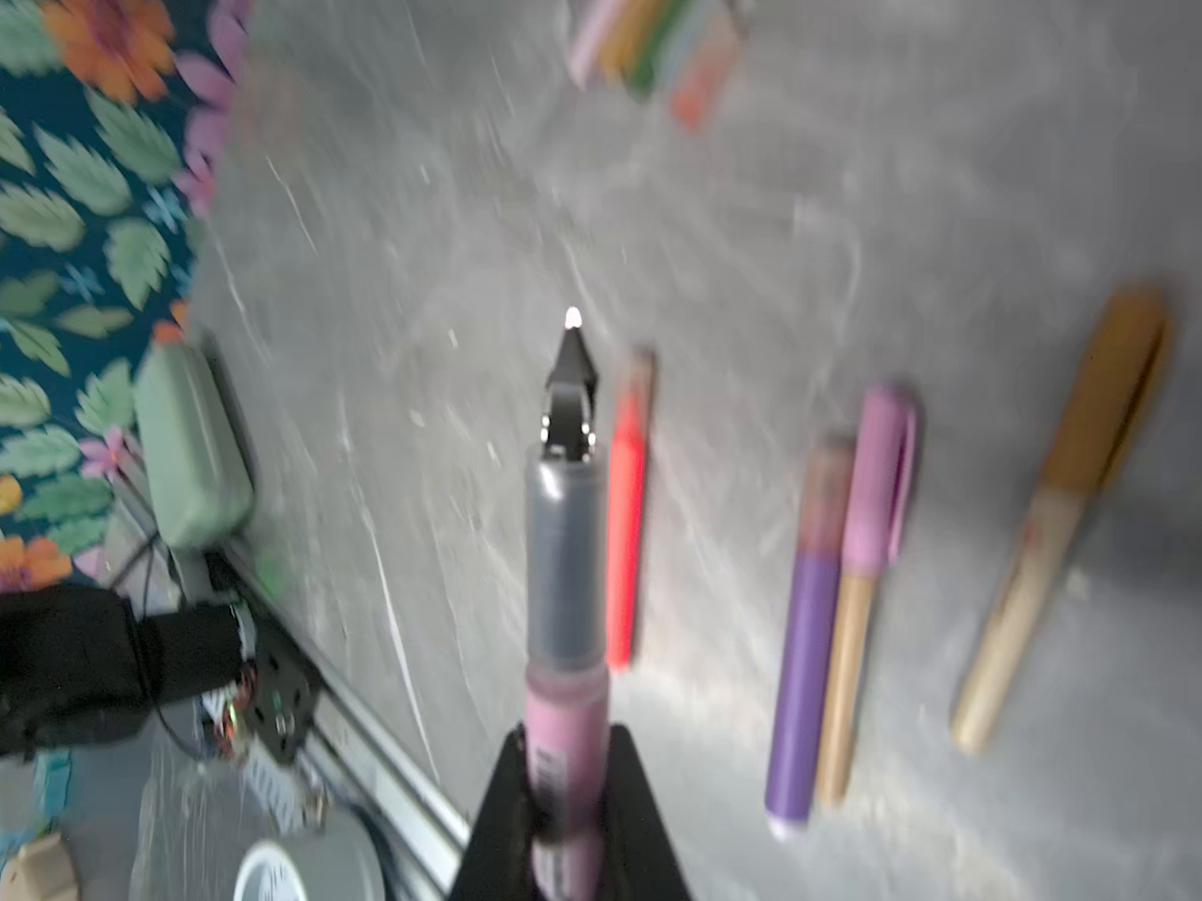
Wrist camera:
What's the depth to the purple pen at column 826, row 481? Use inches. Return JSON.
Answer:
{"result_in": 7.5}
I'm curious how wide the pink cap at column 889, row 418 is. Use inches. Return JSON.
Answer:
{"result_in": 0.8}
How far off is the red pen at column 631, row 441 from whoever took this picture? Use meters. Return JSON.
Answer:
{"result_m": 0.235}
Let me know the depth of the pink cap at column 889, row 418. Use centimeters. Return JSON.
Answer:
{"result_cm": 18.1}
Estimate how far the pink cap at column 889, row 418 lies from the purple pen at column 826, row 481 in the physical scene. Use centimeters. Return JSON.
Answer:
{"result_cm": 2.8}
